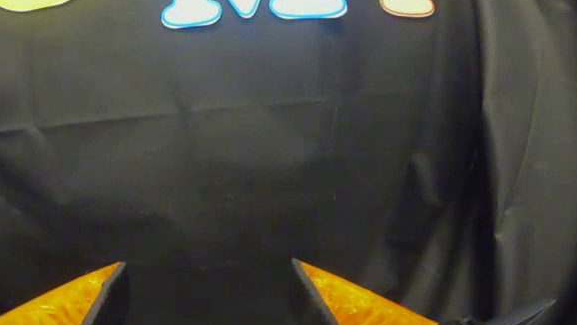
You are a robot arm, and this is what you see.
The spot at pixel (422,298) closer than the spot at pixel (226,80)? (yes/no)
=> no
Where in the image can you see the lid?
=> The camera can't see the lid from here.
Does this frame include the black cloth wall? (yes/no)
=> yes
Depth to the spot at pixel (234,299), please.
=> Depth: 76.9 centimeters.
